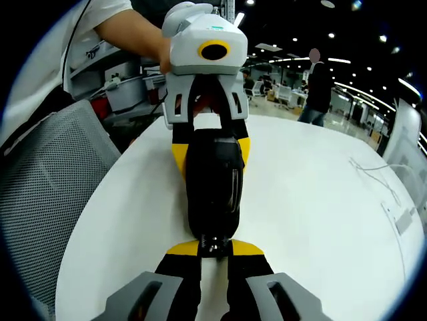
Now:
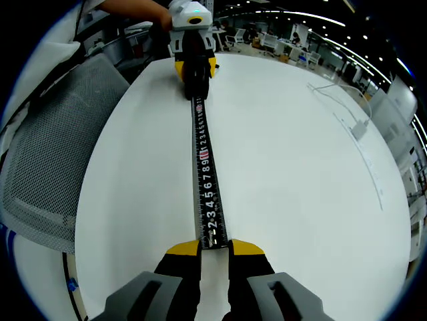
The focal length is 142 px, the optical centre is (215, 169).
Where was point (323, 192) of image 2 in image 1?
out of view
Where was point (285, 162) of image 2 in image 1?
out of view
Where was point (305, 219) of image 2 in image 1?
out of view
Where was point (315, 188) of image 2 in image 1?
out of view
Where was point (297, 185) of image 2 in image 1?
out of view
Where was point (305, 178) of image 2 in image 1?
out of view
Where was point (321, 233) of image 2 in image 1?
out of view
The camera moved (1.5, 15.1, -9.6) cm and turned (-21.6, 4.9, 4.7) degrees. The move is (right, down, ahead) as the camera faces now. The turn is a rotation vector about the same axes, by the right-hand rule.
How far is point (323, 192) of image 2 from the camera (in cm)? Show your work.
In image 1: out of view, so can't triangulate
Depth ≈ 14.9 cm
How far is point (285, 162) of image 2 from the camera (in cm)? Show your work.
In image 1: out of view, so can't triangulate
Depth ≈ 17.0 cm
